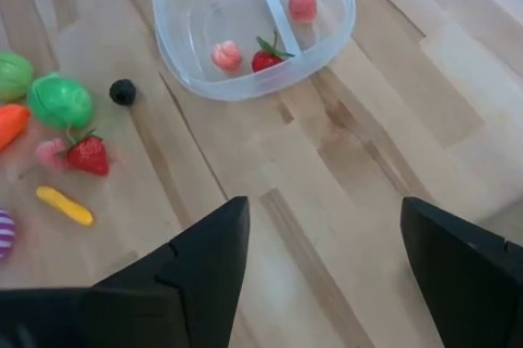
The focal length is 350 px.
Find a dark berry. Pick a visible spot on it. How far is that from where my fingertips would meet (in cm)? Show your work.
Where the fingertips would meet: at (335, 214), depth ~ 10.9 cm
Dark berry: at (122, 90), depth ~ 33.1 cm
Forward = object depth - fingertip depth = 33.1 - 10.9 = 22.2 cm
Right of the fingertips ~ -17.9 cm
Down from the fingertips ~ -7.8 cm
Distance = sqrt(forward**2 + right**2 + down**2) = sqrt(22.2**2 + (-17.9)**2 + (-7.8)**2) = 29.6 cm
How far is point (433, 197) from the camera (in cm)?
28.3
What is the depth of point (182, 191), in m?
0.311
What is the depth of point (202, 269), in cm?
6.5
